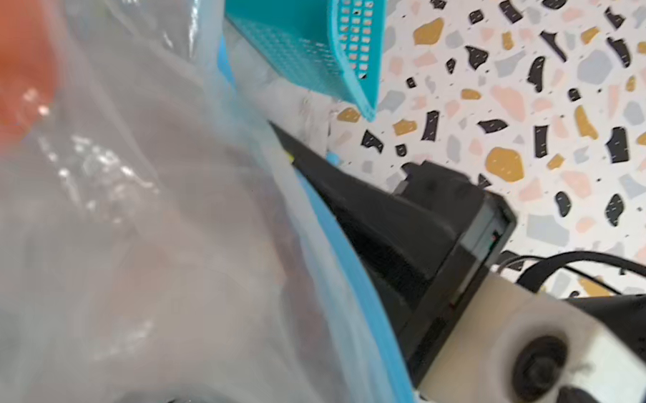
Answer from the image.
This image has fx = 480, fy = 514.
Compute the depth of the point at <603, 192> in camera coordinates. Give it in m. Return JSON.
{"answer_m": 0.749}

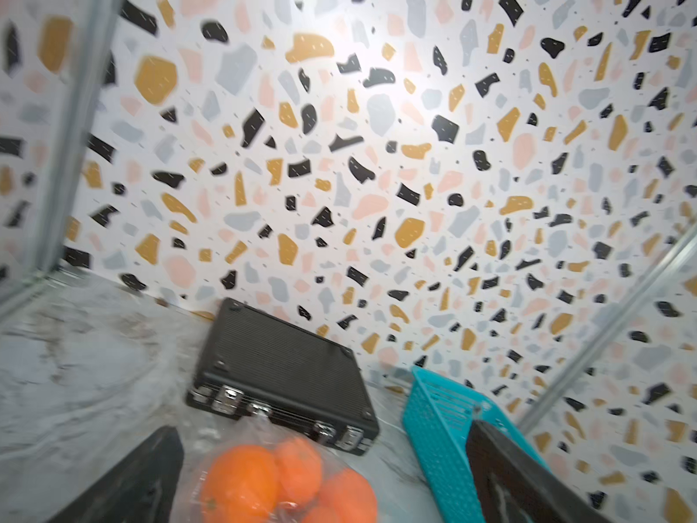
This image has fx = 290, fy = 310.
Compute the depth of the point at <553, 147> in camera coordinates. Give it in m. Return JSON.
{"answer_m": 0.619}

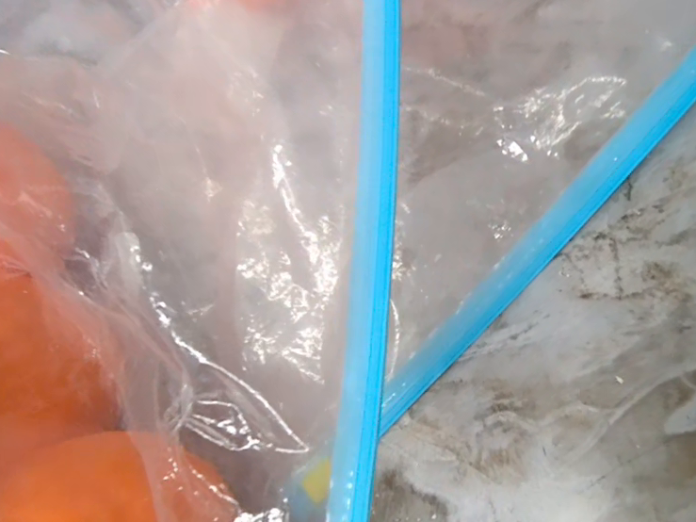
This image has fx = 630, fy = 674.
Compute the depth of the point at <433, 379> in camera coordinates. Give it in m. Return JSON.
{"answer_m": 0.214}

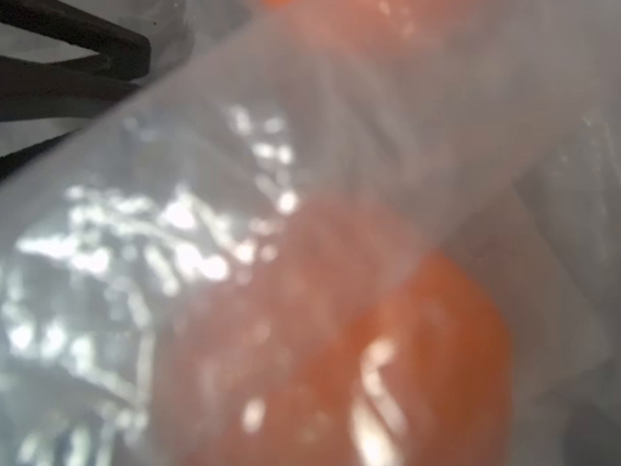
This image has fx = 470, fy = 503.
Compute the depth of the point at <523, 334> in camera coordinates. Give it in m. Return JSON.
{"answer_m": 0.131}

